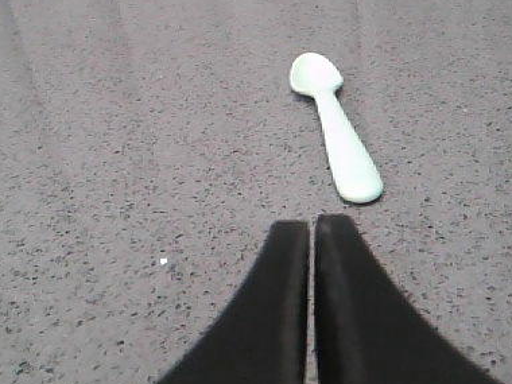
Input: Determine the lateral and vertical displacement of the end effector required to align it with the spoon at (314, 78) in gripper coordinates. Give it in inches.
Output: The gripper should go 0.4 inches to the right and 2.8 inches down.
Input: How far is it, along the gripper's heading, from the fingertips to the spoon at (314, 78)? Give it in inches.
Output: Approx. 11.4 inches.
